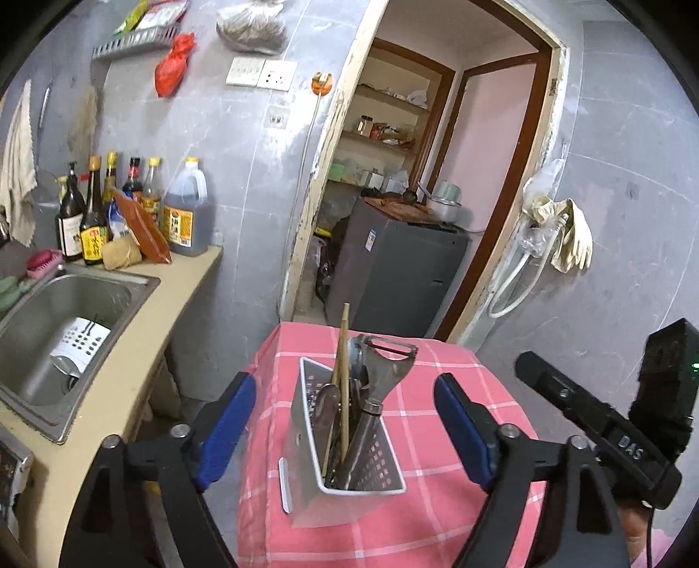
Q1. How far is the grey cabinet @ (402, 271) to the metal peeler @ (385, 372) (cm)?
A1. 108.5 cm.

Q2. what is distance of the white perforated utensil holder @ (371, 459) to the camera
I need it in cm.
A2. 22.0 cm.

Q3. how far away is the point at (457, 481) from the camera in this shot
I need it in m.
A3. 0.306 m.

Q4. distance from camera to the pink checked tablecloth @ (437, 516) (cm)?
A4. 25.3 cm.

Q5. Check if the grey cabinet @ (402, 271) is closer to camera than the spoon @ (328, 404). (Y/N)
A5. N.

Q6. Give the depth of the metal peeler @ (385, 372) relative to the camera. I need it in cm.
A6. 23.1 cm.

